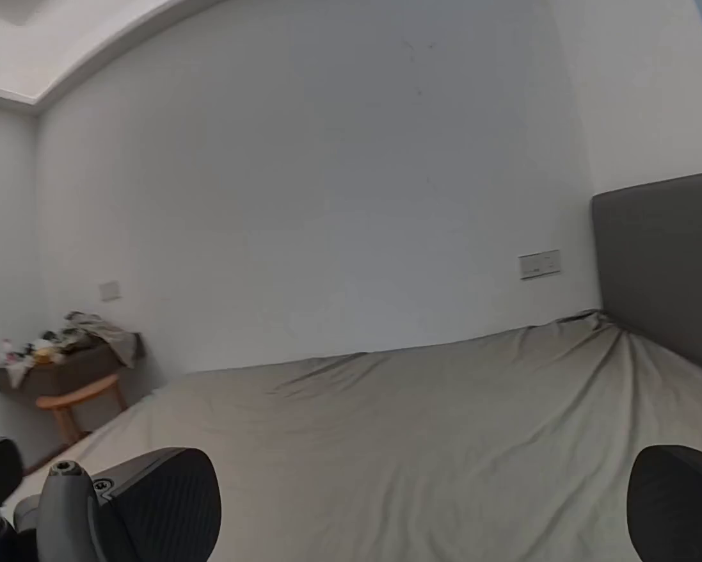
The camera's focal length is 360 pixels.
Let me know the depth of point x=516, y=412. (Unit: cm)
78.4

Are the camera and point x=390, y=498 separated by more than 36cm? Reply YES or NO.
YES

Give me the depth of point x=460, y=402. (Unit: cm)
91.6

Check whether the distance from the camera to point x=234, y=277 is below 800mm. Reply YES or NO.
NO

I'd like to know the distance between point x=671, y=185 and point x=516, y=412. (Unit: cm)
72.7

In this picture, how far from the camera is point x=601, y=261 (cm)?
120.1

